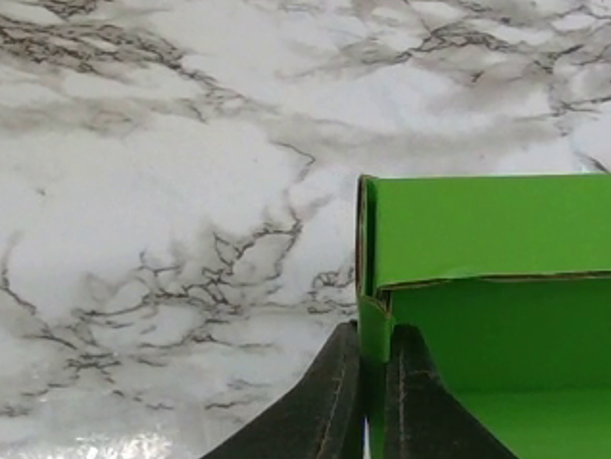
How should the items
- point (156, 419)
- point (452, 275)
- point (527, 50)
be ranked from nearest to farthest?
point (452, 275) < point (156, 419) < point (527, 50)

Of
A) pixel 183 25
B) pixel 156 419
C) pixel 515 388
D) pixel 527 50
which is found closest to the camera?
pixel 515 388

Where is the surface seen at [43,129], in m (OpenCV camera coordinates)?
(-0.088, -0.034, 0.271)

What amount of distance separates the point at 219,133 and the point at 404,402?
0.195 meters

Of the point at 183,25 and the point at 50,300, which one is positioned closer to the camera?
the point at 50,300

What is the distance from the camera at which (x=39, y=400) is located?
235 mm

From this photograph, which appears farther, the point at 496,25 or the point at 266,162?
the point at 496,25

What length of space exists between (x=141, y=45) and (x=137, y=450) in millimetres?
147

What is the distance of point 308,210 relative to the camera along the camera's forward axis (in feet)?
0.899

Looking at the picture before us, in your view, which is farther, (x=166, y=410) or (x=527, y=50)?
(x=527, y=50)

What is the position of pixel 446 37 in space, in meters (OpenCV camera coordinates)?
(0.060, -0.082, 0.317)

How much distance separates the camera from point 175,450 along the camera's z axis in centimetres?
23.4

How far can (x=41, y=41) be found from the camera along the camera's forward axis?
0.285 m

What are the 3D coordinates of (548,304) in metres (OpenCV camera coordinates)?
(0.049, 0.015, 0.147)

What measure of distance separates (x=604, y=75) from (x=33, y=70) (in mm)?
232

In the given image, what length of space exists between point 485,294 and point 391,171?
0.145m

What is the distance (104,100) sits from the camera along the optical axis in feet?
0.915

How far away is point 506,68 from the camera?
0.315 metres

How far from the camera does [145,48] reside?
0.290 meters

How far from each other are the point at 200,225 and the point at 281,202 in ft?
0.097

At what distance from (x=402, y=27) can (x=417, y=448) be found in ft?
0.843

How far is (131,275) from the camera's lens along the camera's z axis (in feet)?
0.836

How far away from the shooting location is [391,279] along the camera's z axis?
112 mm
